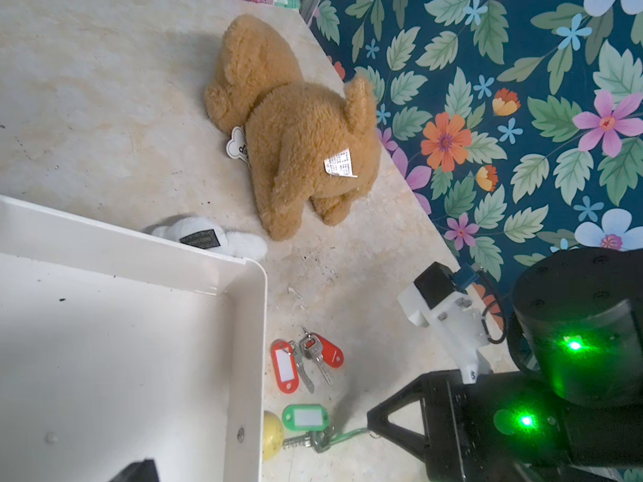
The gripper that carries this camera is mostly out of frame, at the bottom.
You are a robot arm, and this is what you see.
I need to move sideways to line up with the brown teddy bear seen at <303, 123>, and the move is 2.6 centimetres left.
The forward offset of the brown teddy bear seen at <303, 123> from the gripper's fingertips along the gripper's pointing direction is 30.1 centimetres.
